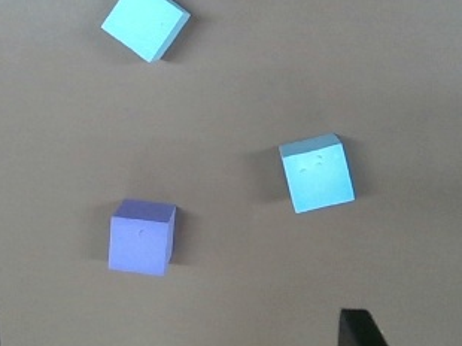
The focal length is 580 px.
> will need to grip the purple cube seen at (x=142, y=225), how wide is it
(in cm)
6.4 cm
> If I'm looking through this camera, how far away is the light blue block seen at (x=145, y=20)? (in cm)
56.3 cm
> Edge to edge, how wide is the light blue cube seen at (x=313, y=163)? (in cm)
6.1 cm
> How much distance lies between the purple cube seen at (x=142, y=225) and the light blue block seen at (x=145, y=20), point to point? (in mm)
210 mm
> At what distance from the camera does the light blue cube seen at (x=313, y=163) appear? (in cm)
57.2 cm
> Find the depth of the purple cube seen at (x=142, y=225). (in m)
0.599 m
